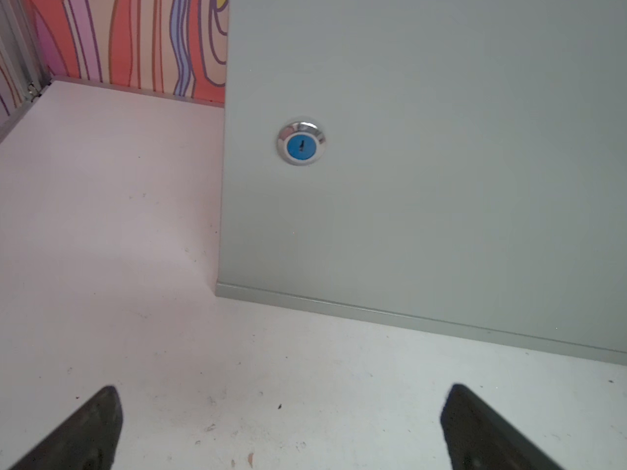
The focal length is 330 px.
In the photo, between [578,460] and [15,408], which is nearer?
[15,408]

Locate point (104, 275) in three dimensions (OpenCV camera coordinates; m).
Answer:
(-0.191, 0.035, 0.284)

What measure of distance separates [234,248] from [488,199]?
0.610 ft

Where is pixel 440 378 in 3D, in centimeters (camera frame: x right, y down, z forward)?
(11.0, 11.8, 30.9)

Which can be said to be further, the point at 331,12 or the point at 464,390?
the point at 331,12

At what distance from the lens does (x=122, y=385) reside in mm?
240

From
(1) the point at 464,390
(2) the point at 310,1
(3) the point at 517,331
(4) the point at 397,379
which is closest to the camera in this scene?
(1) the point at 464,390

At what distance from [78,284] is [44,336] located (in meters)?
0.05

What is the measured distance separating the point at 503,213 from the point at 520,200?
12mm

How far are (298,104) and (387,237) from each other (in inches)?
4.73

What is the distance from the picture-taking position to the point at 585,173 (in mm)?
210

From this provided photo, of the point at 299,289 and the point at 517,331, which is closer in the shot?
the point at 299,289

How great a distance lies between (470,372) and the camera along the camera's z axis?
0.32 m

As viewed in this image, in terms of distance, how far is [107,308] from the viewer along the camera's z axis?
26.9cm

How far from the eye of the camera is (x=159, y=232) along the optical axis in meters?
0.33

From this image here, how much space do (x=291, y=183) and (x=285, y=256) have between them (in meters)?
0.07

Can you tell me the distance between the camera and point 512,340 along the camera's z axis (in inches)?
13.17

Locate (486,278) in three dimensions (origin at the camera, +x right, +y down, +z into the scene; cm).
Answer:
(13.8, 3.2, 28.2)

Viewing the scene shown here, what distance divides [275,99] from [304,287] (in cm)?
16.7

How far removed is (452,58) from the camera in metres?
0.17

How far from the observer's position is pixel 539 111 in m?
0.18

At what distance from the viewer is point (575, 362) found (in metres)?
0.36

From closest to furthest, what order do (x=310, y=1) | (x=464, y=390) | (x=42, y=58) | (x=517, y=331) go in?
(x=464, y=390) < (x=310, y=1) < (x=517, y=331) < (x=42, y=58)
